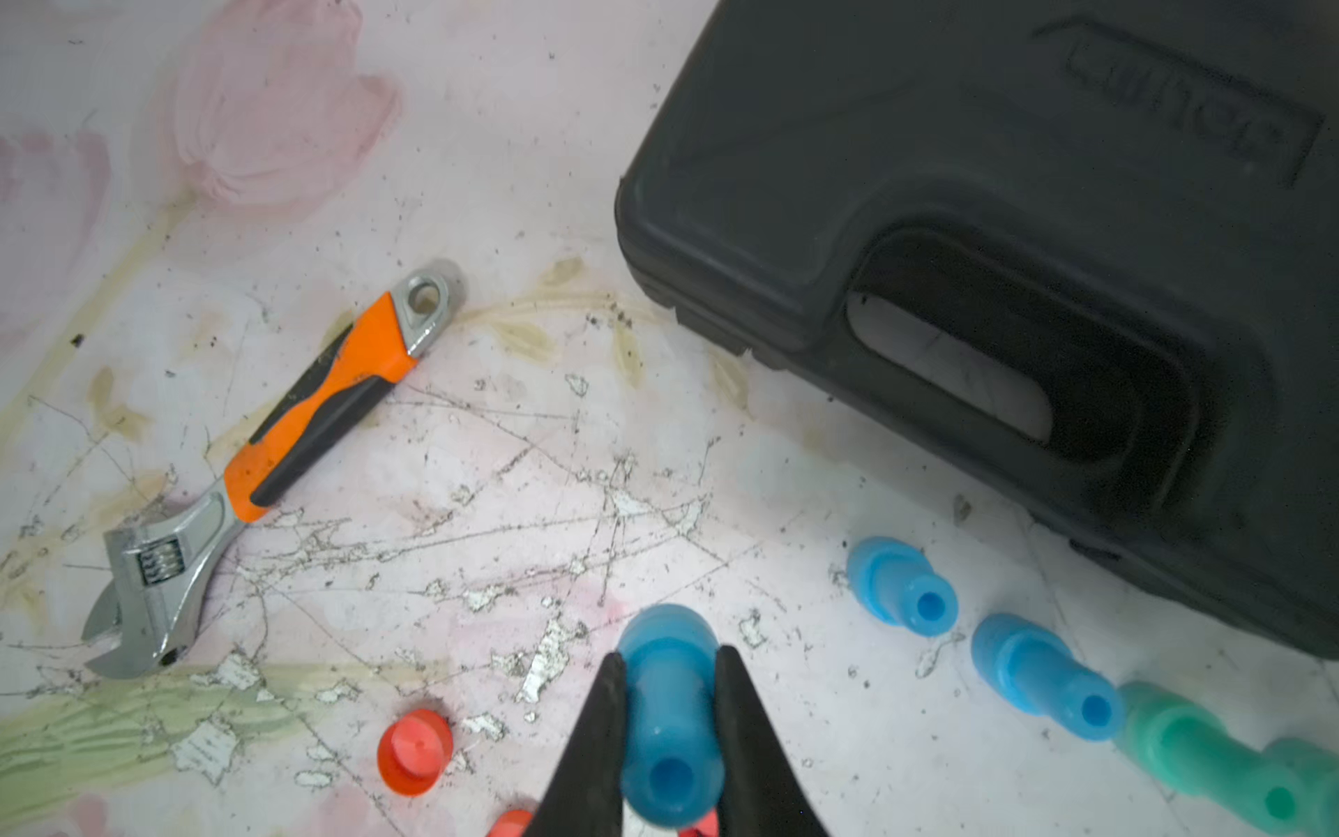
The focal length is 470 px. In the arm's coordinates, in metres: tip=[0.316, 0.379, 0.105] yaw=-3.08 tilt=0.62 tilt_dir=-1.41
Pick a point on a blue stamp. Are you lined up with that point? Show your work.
Blue stamp: at (669, 724)
Going straight down, the gripper lands at: (666, 676)
Gap right in the image ≈ 0.001 m
Gap up in the image ≈ -0.001 m
Image right, in the arm's axes = (cos(yaw), sin(yaw)) = (cos(-3.08), sin(-3.08)) = (-0.998, -0.062)
Image up, in the arm's axes = (-sin(yaw), cos(yaw)) = (0.062, -0.998)
Move = gap right × image right + gap up × image up = 0.001 × (-0.998, -0.062) + (-0.001) × (0.062, -0.998) = (-0.001, 0.001) m
Target = tip + move = (0.316, 0.379) + (-0.001, 0.001) = (0.315, 0.380) m
Length of the move = √((-0.001)² + 0.001²) = 0.001 m
Lined up (within 0.02 m)? 0.001 < 0.02, so yes
